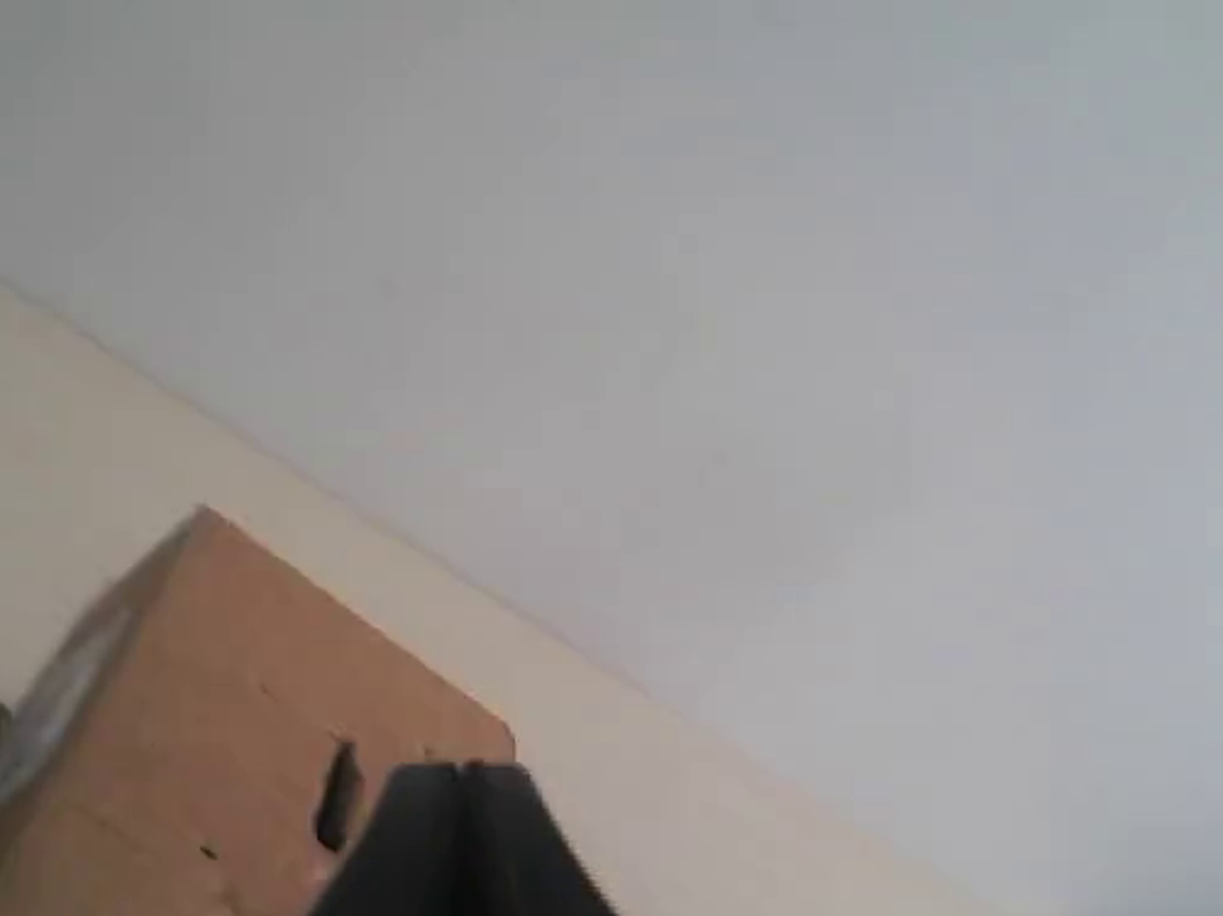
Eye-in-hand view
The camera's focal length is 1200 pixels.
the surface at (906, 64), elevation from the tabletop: 37.5 cm.
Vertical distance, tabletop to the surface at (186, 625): 10.6 cm.
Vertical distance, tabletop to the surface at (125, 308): 3.0 cm.
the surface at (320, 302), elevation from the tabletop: 9.5 cm.
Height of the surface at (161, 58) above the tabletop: 14.8 cm.
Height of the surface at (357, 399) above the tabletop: 6.1 cm.
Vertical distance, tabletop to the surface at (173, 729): 10.6 cm.
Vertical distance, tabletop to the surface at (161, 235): 7.5 cm.
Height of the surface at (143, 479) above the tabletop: 0.0 cm.
